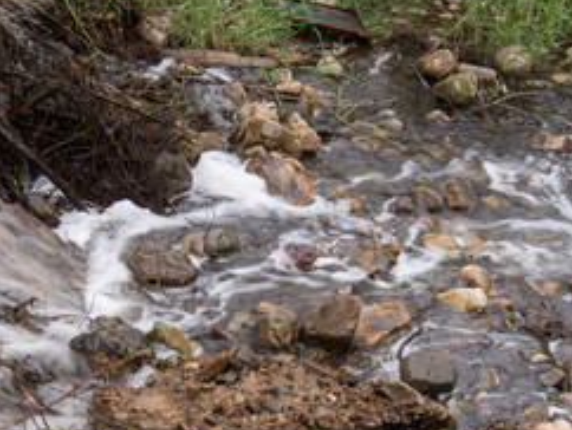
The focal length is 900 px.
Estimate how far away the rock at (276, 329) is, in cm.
289.3
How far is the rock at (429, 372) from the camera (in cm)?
270.7
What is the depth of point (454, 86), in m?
4.270
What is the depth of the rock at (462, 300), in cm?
314.3
